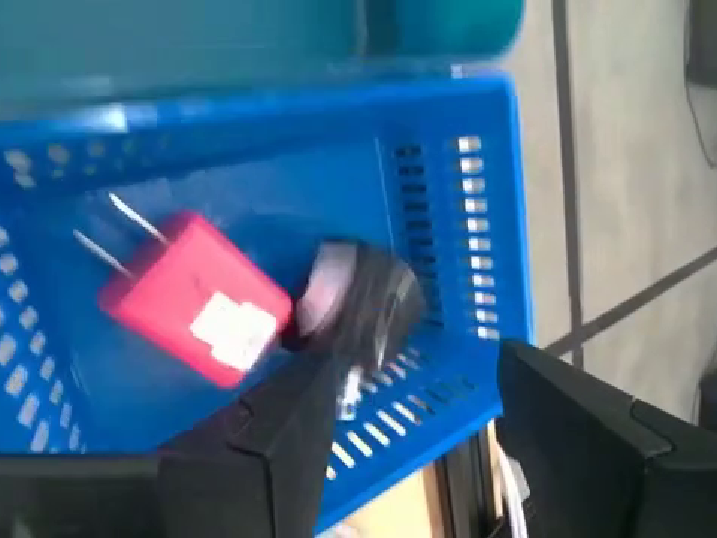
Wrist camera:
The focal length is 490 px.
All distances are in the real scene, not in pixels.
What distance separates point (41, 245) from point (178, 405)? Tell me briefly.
approx 63 mm
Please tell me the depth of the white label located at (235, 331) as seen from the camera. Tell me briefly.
132 mm from the camera.
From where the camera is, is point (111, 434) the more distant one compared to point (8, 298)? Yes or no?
Yes.
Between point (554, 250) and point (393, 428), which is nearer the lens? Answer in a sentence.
That would be point (393, 428).
